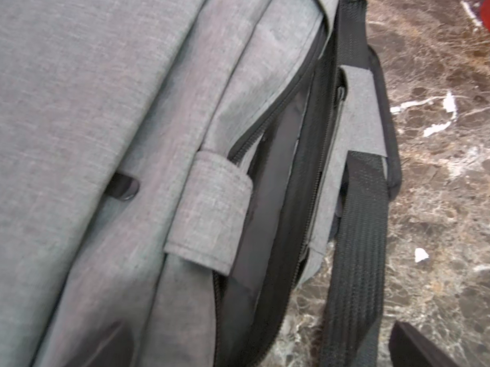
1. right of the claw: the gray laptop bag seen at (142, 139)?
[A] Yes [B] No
[B]
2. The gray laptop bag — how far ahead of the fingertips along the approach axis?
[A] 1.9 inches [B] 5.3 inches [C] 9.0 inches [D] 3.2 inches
[A]
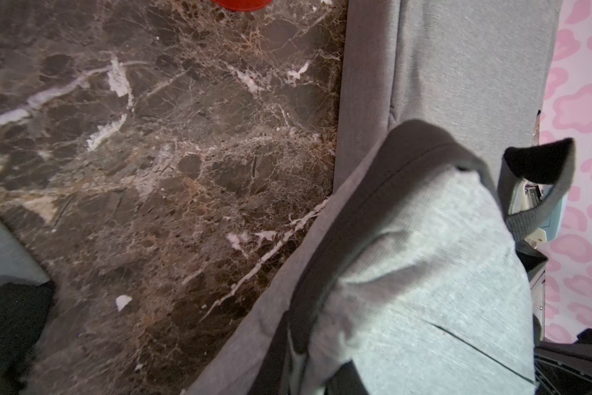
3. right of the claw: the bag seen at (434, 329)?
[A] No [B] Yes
[B]
